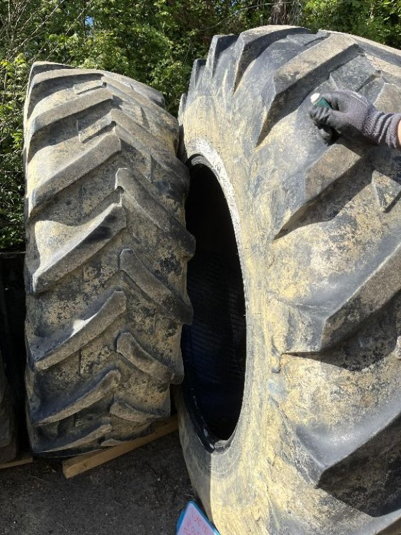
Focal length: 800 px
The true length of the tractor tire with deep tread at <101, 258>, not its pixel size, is 142cm.
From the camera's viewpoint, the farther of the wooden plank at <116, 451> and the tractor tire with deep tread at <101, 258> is the wooden plank.
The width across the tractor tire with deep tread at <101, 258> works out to 61cm.
